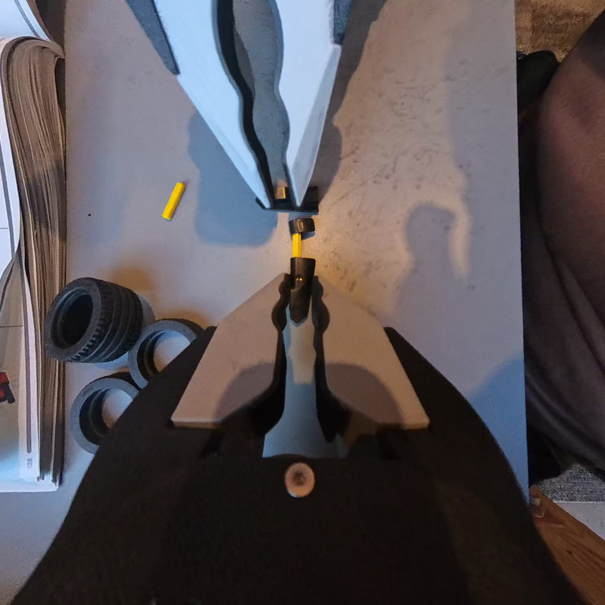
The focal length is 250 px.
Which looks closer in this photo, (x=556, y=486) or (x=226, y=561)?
(x=226, y=561)

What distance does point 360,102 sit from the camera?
161mm

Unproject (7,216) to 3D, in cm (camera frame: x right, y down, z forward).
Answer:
(-15.4, -4.5, 13.3)

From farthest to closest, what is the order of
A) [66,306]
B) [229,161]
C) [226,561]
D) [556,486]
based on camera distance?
[556,486]
[229,161]
[66,306]
[226,561]

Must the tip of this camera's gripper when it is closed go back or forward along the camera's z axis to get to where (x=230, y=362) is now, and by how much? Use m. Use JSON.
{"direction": "back", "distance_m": 0.072}

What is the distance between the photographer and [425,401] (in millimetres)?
69

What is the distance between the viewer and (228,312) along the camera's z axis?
15.5 cm

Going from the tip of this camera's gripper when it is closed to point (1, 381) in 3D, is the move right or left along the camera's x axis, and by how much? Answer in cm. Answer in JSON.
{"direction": "left", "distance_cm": 16.1}

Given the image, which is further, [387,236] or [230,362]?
[387,236]

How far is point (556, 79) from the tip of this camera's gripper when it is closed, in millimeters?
214

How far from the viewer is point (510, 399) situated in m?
0.149

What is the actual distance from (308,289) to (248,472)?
10.6cm

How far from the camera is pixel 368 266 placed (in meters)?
0.155

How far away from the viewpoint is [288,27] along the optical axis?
3.52 inches

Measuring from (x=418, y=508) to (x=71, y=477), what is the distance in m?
0.198

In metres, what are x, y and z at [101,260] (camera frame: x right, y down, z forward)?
(-0.124, -0.026, 0.157)

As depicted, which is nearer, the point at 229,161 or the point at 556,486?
the point at 229,161

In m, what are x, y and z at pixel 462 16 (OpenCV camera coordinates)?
(0.103, -0.184, 0.163)

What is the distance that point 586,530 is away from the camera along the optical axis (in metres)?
0.576

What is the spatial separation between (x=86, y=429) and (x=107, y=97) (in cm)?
20.2

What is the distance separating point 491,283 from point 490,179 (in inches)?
2.56

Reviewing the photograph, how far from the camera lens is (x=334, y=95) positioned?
0.531 ft

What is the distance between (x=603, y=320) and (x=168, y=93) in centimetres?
28.4

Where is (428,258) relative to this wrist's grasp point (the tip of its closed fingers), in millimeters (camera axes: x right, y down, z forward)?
(77, -12, 3)

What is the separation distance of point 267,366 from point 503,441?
0.516 feet

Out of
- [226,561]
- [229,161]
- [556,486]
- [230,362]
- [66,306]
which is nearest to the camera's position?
[226,561]

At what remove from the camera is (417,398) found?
0.229 feet
